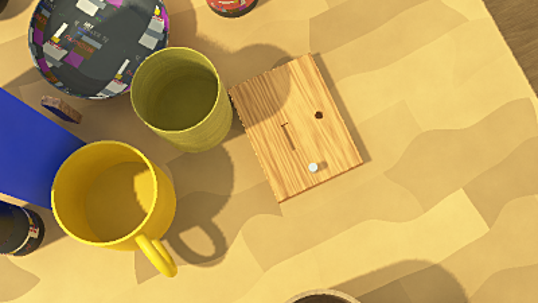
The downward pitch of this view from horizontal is 78 degrees.
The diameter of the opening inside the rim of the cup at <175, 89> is 7 cm.
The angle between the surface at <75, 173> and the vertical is 1 degree.
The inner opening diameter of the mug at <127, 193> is 8 cm.
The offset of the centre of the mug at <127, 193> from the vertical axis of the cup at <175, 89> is 10 cm.
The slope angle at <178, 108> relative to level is 0 degrees.
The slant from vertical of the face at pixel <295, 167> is 90 degrees.
